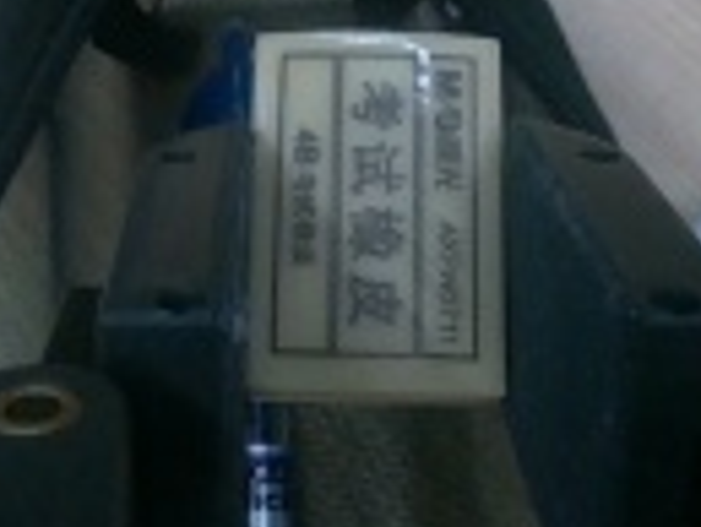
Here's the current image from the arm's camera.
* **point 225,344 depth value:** 0.076 metres
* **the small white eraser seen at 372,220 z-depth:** 0.105 metres
